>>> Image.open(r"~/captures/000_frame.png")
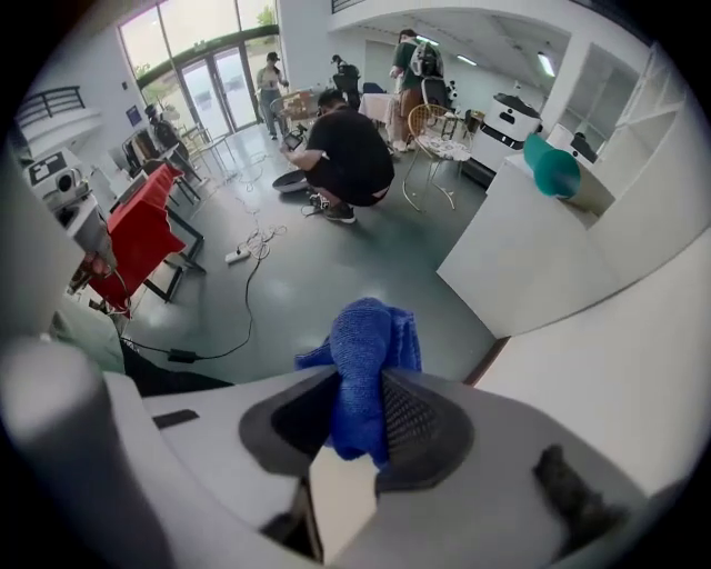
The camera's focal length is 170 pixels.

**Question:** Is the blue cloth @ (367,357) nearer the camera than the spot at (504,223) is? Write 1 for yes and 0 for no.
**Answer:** 1

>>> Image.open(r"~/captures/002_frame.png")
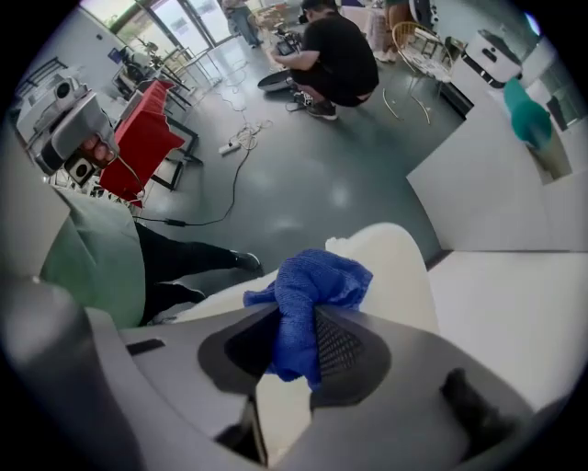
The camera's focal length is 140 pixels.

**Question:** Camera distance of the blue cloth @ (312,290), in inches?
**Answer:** It's roughly 4.0 in from the lens.

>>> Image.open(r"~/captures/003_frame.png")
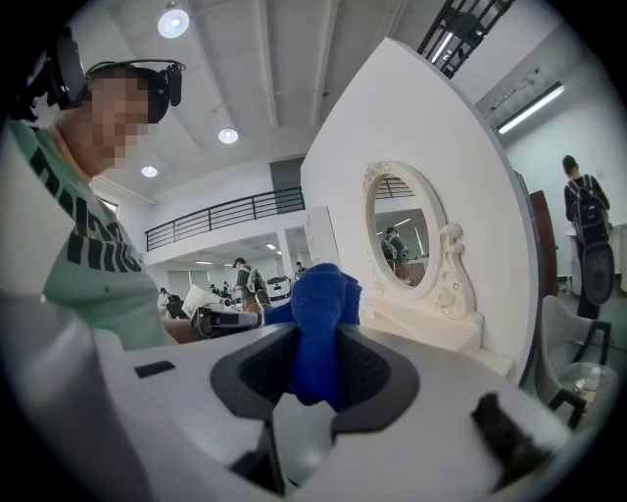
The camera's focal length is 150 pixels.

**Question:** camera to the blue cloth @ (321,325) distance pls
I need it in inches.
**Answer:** Maybe 3.7 in.

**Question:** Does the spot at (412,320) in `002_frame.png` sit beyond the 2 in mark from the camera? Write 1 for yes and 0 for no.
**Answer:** 1

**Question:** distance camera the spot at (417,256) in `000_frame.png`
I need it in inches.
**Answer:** The spot at (417,256) in `000_frame.png` sits about 44.3 in away.

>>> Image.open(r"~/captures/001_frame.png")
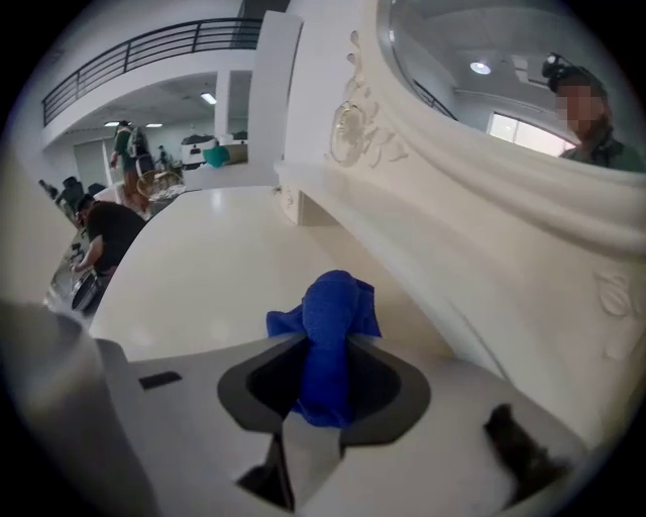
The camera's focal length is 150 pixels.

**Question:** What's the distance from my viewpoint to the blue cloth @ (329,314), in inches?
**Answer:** 3.8 in from the camera.

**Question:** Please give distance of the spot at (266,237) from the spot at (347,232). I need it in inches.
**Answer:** Estimated: 5.6 in.

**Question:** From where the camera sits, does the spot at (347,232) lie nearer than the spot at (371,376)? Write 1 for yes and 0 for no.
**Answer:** 0

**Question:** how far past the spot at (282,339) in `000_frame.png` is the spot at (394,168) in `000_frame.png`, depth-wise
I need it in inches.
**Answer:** 26.5 in behind.

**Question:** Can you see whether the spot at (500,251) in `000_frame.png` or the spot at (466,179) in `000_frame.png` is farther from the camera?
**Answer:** The spot at (466,179) in `000_frame.png` is further.

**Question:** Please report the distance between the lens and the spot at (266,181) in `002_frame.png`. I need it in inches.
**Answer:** About 39.7 in.

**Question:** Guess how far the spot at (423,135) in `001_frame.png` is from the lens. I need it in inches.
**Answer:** It's 5.1 in away.

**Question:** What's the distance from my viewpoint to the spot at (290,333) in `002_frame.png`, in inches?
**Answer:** 3.4 in or so.

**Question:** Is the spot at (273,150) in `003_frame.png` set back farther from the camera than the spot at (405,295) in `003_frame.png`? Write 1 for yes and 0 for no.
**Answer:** 1

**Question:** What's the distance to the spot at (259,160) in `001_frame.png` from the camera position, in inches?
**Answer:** That's 36.7 in.

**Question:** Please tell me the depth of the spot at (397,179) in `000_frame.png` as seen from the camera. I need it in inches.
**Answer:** It's about 57.6 in away.

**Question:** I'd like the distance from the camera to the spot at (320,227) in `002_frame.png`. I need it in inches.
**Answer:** Somewhere near 36.2 in.

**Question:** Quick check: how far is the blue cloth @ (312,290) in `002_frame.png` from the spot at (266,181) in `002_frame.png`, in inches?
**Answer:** 41.0 in or so.

